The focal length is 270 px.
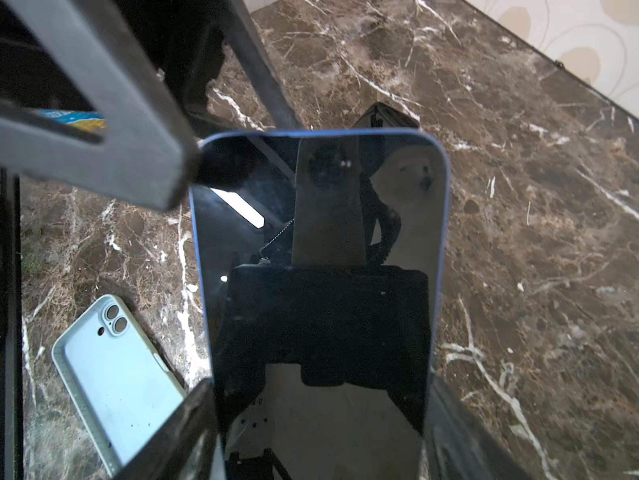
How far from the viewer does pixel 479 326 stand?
0.786 ft

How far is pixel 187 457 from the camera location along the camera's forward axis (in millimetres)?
76

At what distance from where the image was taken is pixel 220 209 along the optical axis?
0.268 ft

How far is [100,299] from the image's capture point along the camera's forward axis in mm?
278

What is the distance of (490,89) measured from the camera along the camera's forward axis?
0.346 metres

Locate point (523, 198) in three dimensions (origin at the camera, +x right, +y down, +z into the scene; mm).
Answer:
(217, -41, 283)

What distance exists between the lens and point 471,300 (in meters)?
0.249

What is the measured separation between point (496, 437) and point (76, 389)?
1.218 feet

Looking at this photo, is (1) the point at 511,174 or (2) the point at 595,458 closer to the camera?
(2) the point at 595,458

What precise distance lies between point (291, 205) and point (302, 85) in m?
0.365

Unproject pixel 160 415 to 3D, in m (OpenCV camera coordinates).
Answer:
(-0.142, 0.145, 0.240)

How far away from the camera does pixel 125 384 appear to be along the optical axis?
9.97 inches

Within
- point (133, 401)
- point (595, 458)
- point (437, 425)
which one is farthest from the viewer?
point (133, 401)

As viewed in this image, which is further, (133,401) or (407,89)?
(407,89)

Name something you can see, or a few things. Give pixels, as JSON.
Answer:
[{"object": "blue phone", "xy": [320, 249]}]

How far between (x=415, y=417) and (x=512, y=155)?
0.320 m

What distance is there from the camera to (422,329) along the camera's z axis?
0.088 m

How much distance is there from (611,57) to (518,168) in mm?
202
